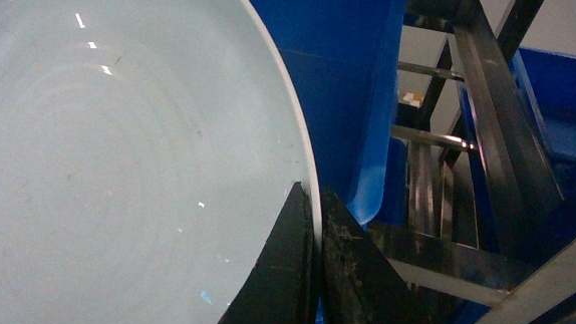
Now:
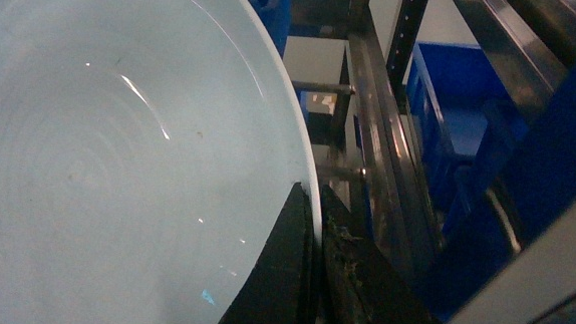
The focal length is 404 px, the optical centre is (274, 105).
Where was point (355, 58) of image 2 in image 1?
[461, 48]
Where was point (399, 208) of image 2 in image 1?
[513, 173]
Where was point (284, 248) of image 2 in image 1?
on the gripper
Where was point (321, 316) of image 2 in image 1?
on the gripper
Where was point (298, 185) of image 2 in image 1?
on the gripper
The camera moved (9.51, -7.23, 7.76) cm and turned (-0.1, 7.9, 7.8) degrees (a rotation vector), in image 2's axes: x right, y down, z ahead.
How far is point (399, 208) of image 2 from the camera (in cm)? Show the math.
Same point in image 1: (513, 173)
Lens distortion: small
Without the rotation = (513, 173) rotated by (0.1, -7.9, -7.8) degrees = (449, 140)
Shift in y = 140 - 208 = -68 px
Pixels from centre = 140 - 105 = 35 px
Depth = (focal length * move down - pixels from centre * move ahead) / shift = (404 * (-7.23) - 35 * 7.76) / (-68) = (-2920.92 - 271.6) / (-68) = -3192.52 / (-68) = 46.9 cm
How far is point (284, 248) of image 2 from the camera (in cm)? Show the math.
Same point in image 1: it moves with the camera, so can't triangulate
Depth ~ 7.5 cm
